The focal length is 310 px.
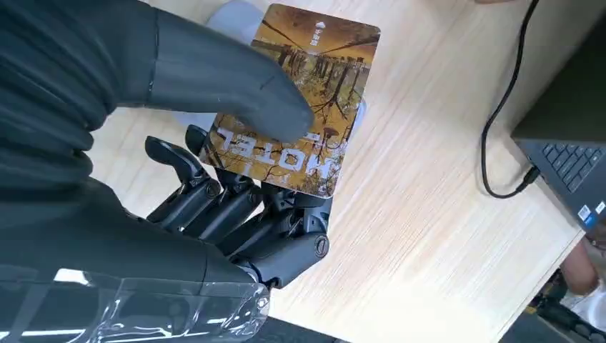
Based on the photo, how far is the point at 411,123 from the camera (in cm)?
28.2

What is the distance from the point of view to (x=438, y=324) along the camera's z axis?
0.408 metres

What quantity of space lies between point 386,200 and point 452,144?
0.087 meters

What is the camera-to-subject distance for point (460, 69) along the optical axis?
278mm

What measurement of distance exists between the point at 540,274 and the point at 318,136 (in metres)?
0.511

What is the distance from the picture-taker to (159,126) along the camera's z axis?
8.25 inches

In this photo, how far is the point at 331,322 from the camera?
1.088ft

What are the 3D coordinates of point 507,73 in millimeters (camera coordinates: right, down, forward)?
(200, -99, 299)

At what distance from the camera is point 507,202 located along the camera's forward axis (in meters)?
0.372

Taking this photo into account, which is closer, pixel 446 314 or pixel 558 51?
pixel 558 51

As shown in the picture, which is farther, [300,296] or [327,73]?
[300,296]

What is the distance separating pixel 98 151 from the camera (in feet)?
0.666

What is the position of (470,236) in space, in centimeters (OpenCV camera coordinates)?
(20.1, 7.5, 36.9)

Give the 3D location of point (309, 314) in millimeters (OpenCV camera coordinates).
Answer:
(7, 144, 316)

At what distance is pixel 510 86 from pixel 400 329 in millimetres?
302

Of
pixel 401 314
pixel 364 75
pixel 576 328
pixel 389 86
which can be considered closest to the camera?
pixel 364 75

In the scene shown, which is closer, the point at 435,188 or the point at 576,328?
the point at 435,188

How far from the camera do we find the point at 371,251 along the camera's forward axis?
1.043 feet

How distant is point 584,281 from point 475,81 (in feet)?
2.325

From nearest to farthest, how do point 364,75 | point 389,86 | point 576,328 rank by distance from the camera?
1. point 364,75
2. point 389,86
3. point 576,328

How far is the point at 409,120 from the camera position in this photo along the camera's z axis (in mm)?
280

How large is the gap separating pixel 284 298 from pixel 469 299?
0.274 meters

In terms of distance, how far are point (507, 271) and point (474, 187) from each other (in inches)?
6.78
